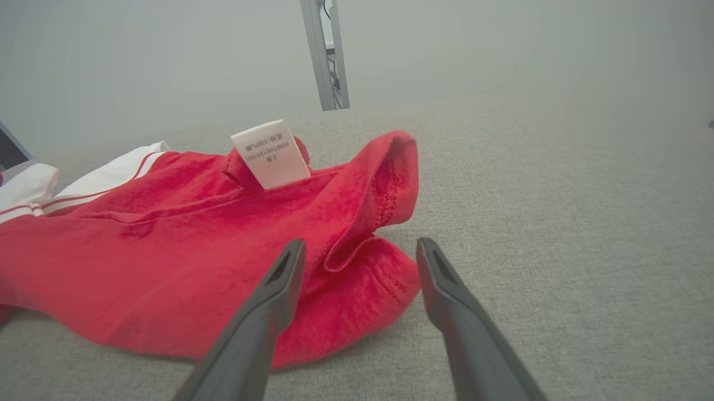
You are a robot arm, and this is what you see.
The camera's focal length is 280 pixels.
shallower of the white care label located at x=270, y=153 and the grey post located at x=321, y=55 = white care label
